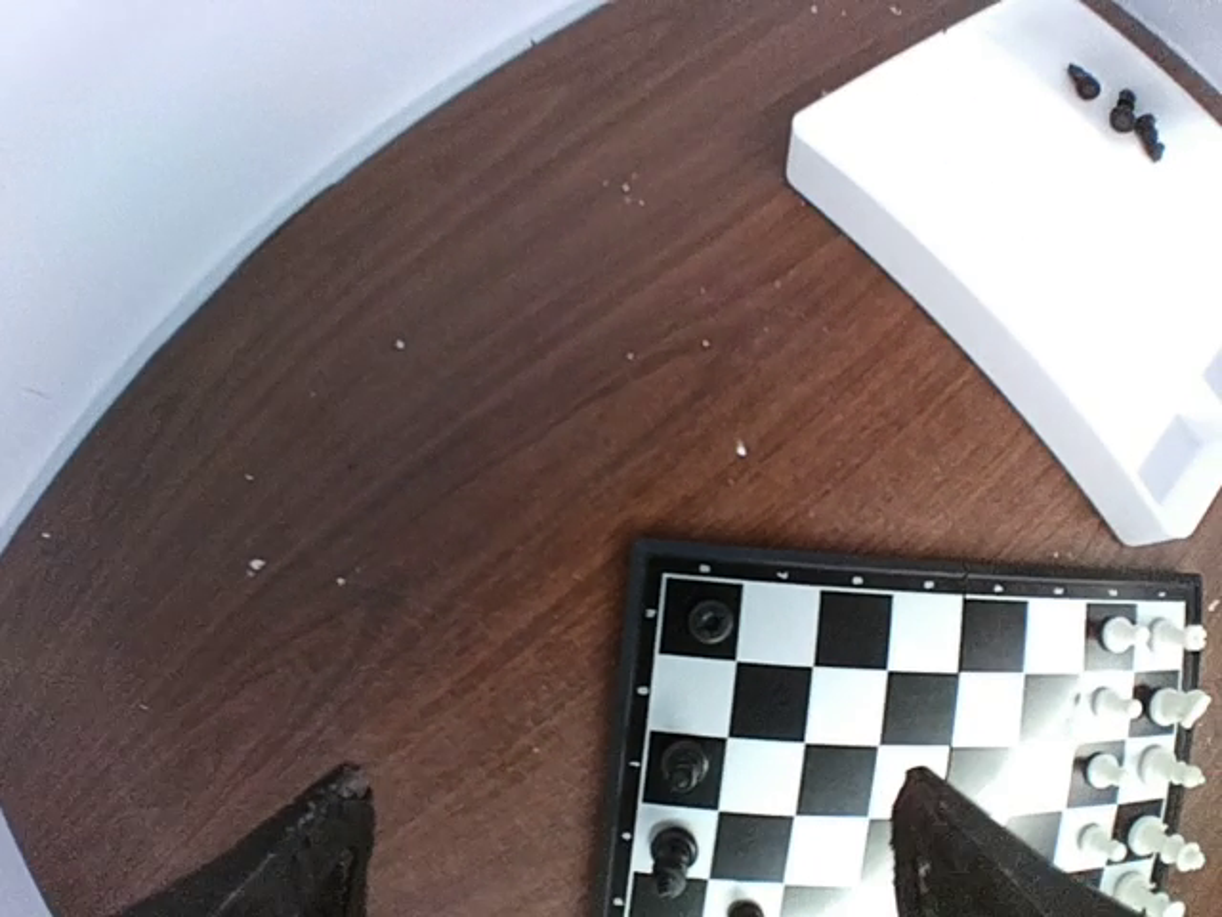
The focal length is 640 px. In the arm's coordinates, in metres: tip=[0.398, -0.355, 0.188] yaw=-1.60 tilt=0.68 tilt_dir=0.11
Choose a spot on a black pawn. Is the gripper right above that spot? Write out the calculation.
Black pawn: pixel (673, 849)
Going straight down, the gripper lands at: (681, 707)
Error right in the image ~ -0.003 m
Error up in the image ~ -0.060 m
Image right, in the arm's axes = (cos(yaw), sin(yaw)) = (cos(-1.60), sin(-1.60)) = (-0.029, -1.000)
Image up, in the arm's axes = (-sin(yaw), cos(yaw)) = (1.000, -0.029)
Move = error right * image right + error up * image up = -0.003 * (-0.029, -1.000) + (-0.060) * (1.000, -0.029) = (-0.060, 0.005) m
Goal = tip + move = (0.398, -0.355) + (-0.060, 0.005) = (0.338, -0.350) m
Length of the move = sqrt((-0.060)**2 + 0.005**2) = 0.060 m
Lined up (within 0.02 m)? 0.060 >= 0.02, so no
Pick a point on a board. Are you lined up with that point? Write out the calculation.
Board: pixel (860, 669)
Going straight down, the gripper lands at: (681, 707)
Error right in the image ~ 0.073 m
Error up in the image ~ 0.013 m
Image right, in the arm's axes = (cos(yaw), sin(yaw)) = (cos(-1.60), sin(-1.60)) = (-0.029, -1.000)
Image up, in the arm's axes = (-sin(yaw), cos(yaw)) = (1.000, -0.029)
Move = error right * image right + error up * image up = 0.073 * (-0.029, -1.000) + 0.013 * (1.000, -0.029) = (0.011, -0.073) m
Goal = tip + move = (0.398, -0.355) + (0.011, -0.073) = (0.409, -0.428) m
Length of the move = sqrt(0.011**2 + (-0.073)**2) = 0.074 m
Lined up (within 0.02 m)? 0.074 >= 0.02, so no
